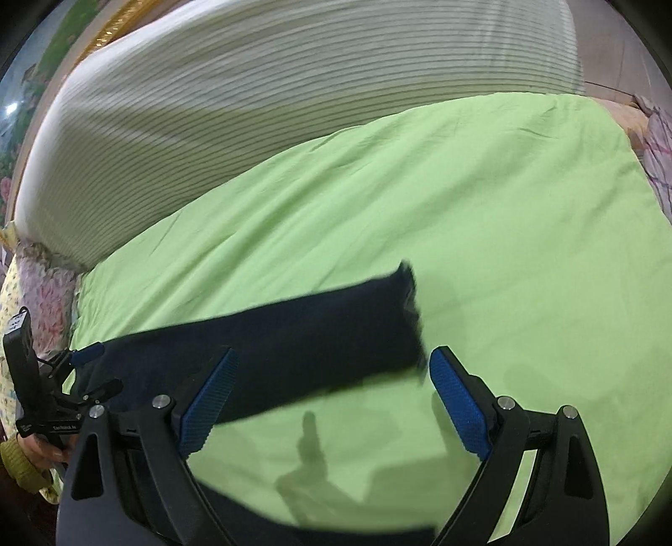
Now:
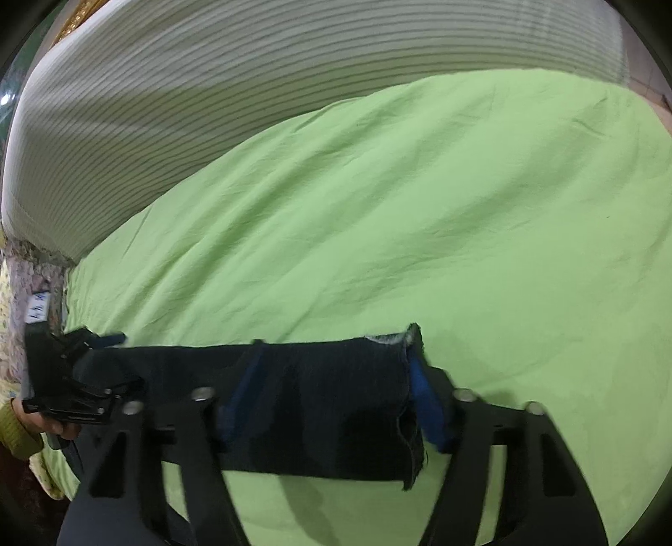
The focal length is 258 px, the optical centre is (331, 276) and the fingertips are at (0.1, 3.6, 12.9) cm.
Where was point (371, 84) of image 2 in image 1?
[369, 114]
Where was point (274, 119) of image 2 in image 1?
[295, 141]
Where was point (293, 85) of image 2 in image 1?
[310, 115]
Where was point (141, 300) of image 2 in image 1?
[171, 288]
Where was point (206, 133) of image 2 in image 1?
[239, 149]
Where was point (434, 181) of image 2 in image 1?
[415, 182]
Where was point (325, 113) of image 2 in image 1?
[334, 137]
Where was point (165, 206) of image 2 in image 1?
[196, 209]
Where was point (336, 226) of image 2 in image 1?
[347, 215]
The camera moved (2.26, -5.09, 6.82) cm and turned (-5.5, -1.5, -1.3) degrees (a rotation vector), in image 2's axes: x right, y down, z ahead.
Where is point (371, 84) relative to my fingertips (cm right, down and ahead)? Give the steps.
Same point in image 1: (369, 114)
Lens distortion: too large to triangulate
Depth ≈ 19.8 cm
Right of the camera ≈ 3.9 cm
Down from the camera ≈ -18.8 cm
From the fingertips = (right, down, depth) − fingertips = (3.9, -18.8, 19.8) − (0.1, 3.6, 12.9) = (3.8, -22.4, 6.9) cm
Between the fingers? no
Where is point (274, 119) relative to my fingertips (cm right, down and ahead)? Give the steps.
Same point in image 1: (295, 141)
Lens distortion: too large to triangulate
Depth ≈ 22.9 cm
Right of the camera ≈ -6.0 cm
Down from the camera ≈ -16.5 cm
From the fingertips = (right, down, depth) − fingertips = (-6.0, -16.5, 22.9) − (0.1, 3.6, 12.9) = (-6.1, -20.1, 10.0) cm
Between the fingers? no
